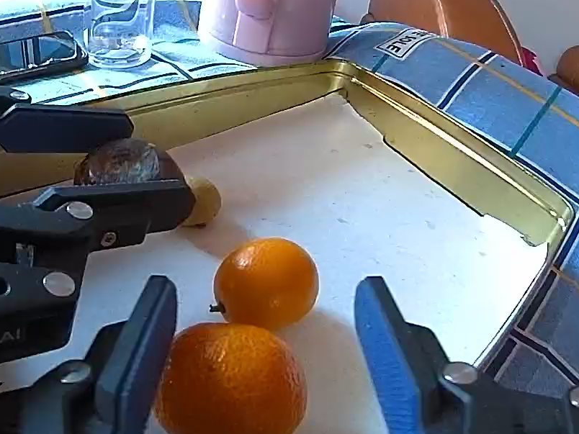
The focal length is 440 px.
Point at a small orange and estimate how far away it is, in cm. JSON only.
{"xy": [267, 282], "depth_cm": 15.1}
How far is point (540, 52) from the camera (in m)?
2.17
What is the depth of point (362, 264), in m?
0.21
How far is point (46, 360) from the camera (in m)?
0.14
